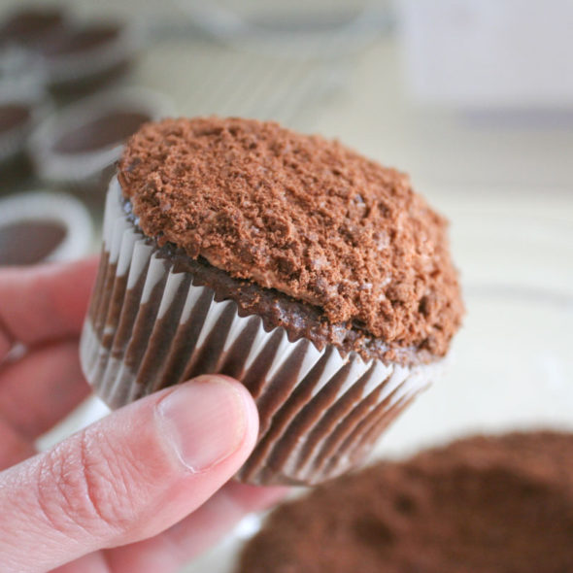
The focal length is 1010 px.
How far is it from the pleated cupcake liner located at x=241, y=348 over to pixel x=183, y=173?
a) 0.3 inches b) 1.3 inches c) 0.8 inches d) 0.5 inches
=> b) 1.3 inches
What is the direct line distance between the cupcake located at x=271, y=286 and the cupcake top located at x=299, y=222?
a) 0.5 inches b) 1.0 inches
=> a) 0.5 inches
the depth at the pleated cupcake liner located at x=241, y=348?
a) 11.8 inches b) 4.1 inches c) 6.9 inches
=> c) 6.9 inches
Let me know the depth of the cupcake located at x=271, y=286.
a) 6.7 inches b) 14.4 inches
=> a) 6.7 inches
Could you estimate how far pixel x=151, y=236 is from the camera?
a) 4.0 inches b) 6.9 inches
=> b) 6.9 inches
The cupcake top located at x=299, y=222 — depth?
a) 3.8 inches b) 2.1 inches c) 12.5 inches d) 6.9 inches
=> d) 6.9 inches
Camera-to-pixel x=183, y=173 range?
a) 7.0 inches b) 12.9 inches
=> a) 7.0 inches
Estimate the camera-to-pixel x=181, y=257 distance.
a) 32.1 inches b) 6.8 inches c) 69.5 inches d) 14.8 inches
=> b) 6.8 inches
